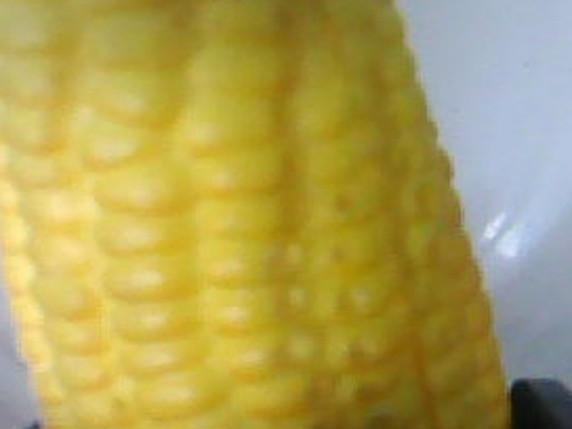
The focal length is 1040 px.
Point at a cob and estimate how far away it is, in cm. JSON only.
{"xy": [238, 261], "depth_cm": 8.5}
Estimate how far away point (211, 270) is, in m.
0.085
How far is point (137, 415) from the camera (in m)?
0.089
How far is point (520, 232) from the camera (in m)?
0.211
